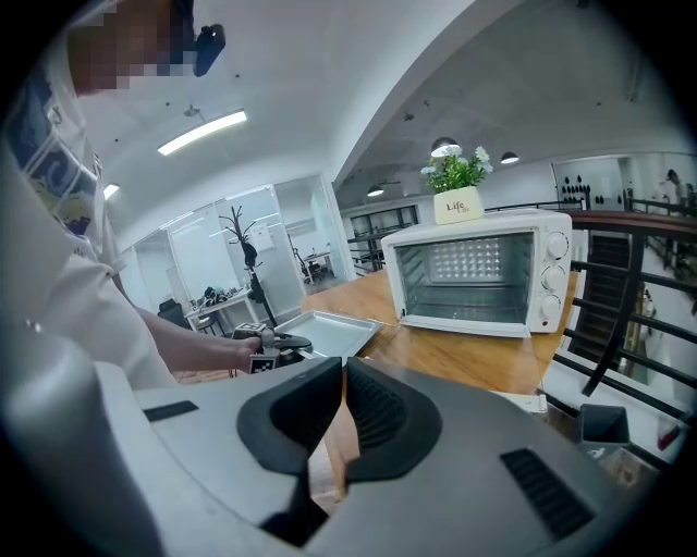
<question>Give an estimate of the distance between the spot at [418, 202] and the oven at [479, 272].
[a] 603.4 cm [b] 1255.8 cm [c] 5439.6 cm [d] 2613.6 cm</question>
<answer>a</answer>
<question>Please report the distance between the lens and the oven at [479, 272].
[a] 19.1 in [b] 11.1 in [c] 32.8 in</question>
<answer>a</answer>
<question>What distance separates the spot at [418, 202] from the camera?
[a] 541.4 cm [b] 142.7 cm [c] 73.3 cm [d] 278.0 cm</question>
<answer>a</answer>
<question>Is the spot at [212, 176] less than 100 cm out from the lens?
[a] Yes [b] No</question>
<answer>b</answer>
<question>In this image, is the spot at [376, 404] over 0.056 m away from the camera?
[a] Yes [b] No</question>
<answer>a</answer>
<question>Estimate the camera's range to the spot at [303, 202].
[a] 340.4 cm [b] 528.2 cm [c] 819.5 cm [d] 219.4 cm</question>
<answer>a</answer>
